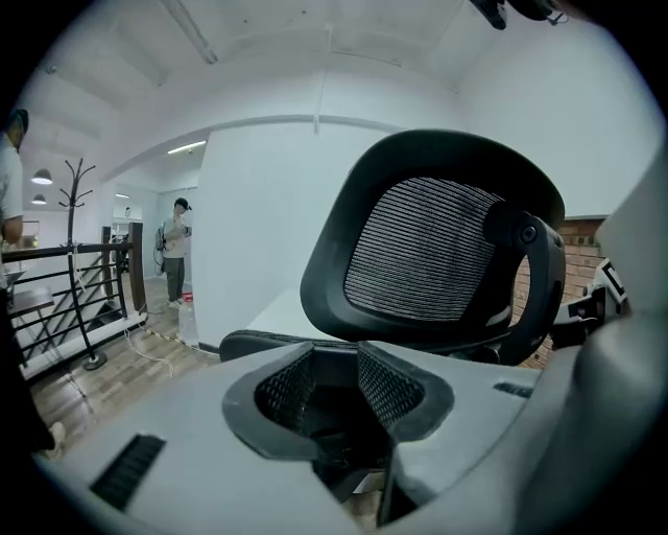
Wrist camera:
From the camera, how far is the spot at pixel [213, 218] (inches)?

43.1

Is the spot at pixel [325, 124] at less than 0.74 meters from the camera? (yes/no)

no

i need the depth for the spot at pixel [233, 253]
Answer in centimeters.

113.8

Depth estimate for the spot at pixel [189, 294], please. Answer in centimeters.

119.3

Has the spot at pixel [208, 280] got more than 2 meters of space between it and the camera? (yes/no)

no

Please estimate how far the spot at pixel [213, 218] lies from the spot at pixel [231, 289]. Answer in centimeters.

61.6

